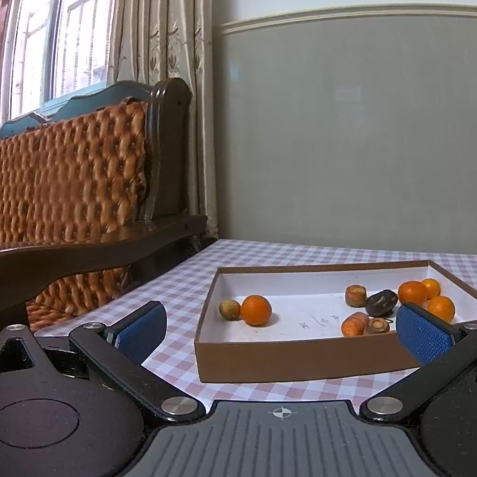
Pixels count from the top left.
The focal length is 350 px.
Operator: Is the small orange at (x=255, y=307) narrow enough for a 2.3 centimetres grip?
[A] No
[B] Yes
Robot: A
Operator: In terms of the image's left and right, which way does the small orange at (x=255, y=307) go to reach the round orange fruit at (x=411, y=290)?
[A] left
[B] right
Robot: B
